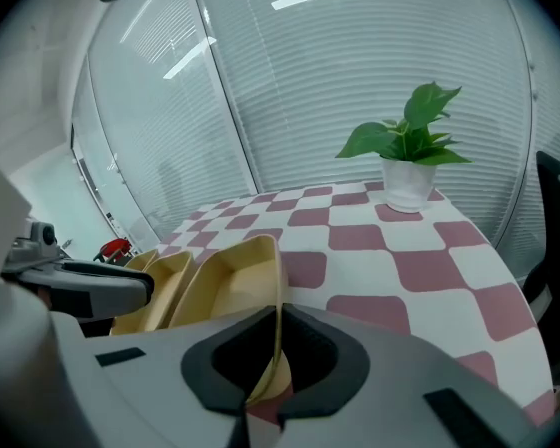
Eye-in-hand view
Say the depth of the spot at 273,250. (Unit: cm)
Roughly 17.4 cm
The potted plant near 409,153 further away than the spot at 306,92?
No
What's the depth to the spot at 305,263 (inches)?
Roughly 8.1 in
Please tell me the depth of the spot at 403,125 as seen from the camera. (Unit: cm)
Roughly 19.8 cm
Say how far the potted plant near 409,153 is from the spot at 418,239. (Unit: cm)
Roughly 12.7 cm
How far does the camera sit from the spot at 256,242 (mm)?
Roughly 176 mm
